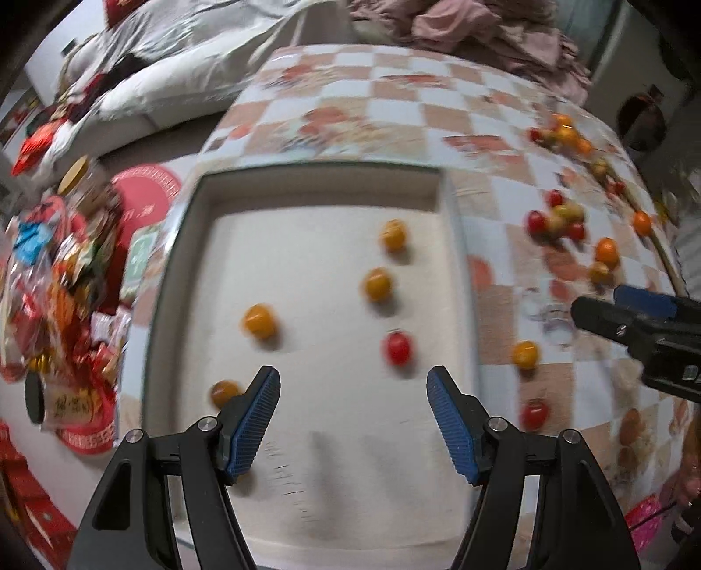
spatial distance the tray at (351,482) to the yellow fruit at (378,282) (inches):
5
